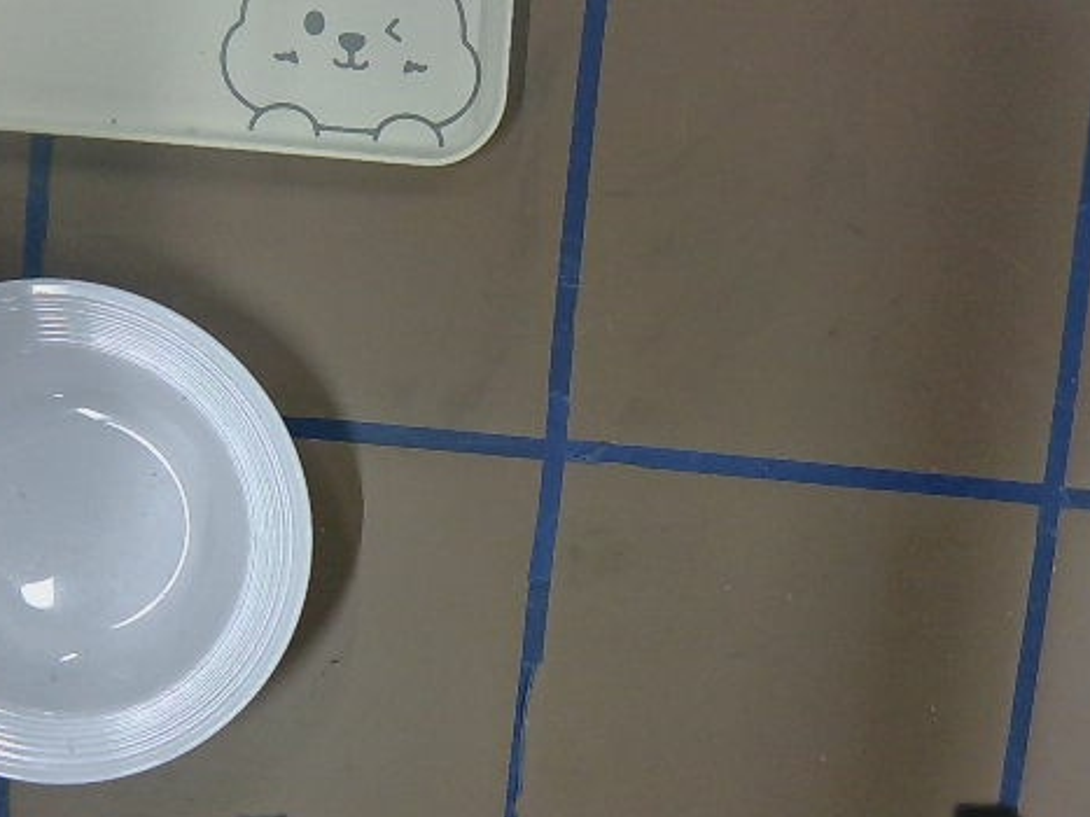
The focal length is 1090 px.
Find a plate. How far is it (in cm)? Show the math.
Position in the image: (54, 514)
Edges: (54, 281), (54, 780)
Span in the image = 780 - 281 = 499 px
Physical span ~ 22.3 cm
Distance = focal length * physical span / span in the image = 1090 * 22.3 / 499 = 48.7 cm
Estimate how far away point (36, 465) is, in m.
0.50
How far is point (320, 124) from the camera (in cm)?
49.2
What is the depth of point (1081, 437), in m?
0.52
